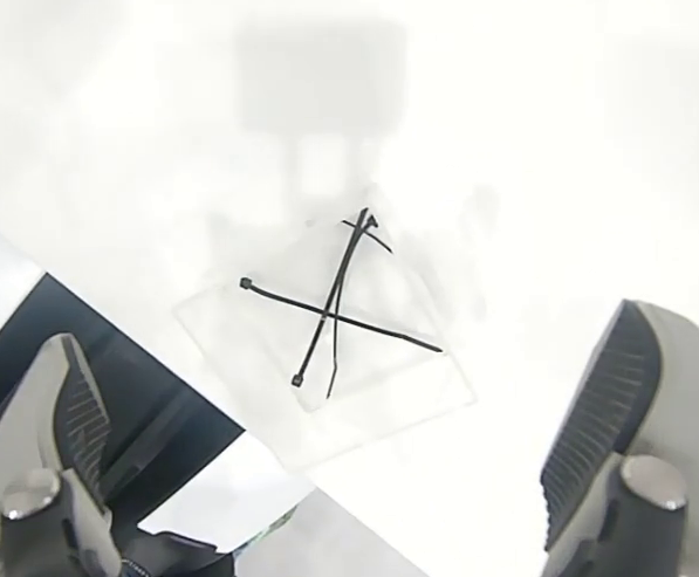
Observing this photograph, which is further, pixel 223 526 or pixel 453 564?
pixel 223 526

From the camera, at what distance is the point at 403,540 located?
0.956 ft

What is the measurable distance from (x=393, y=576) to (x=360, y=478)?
1073 mm

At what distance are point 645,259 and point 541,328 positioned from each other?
5.0cm

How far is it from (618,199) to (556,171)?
0.028 m

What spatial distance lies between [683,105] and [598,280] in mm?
72

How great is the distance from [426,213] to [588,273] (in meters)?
0.074

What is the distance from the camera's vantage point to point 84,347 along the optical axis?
631 mm

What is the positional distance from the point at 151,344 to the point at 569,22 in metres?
0.227

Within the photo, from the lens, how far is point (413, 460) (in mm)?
271

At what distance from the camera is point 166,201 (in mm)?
231

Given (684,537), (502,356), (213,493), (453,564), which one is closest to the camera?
(684,537)

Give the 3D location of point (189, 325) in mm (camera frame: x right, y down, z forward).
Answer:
(-79, 19, 252)

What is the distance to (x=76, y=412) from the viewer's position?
0.102 m

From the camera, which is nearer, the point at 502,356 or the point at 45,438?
the point at 45,438

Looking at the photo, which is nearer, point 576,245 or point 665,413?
point 665,413

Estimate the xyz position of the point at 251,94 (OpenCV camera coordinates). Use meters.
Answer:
(-0.041, -0.079, 0.213)

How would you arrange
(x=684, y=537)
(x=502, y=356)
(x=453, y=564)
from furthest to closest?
1. (x=453, y=564)
2. (x=502, y=356)
3. (x=684, y=537)

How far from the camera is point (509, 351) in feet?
0.796

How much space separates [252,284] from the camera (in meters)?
0.239

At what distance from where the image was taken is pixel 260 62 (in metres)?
0.208

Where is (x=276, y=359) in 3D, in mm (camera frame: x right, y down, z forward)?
(-36, 36, 256)

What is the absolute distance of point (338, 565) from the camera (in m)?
1.189
